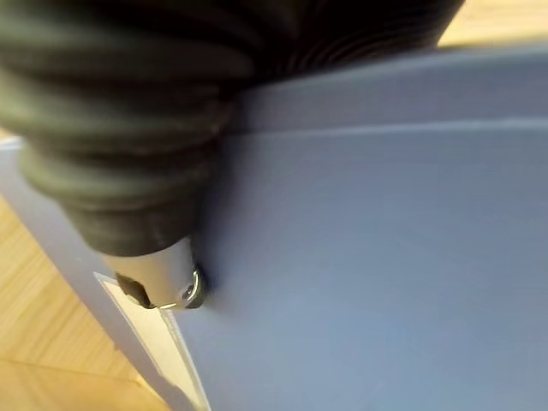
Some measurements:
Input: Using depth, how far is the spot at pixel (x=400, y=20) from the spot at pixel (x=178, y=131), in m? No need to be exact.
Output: around 0.06 metres
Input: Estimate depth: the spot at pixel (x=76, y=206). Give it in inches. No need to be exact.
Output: around 3 inches
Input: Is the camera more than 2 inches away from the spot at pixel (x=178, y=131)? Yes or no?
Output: yes
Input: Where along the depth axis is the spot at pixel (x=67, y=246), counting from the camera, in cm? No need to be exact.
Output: around 13 centimetres
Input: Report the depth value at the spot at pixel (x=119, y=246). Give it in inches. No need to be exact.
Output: around 3 inches
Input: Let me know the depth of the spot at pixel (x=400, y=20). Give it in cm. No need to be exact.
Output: around 7 centimetres
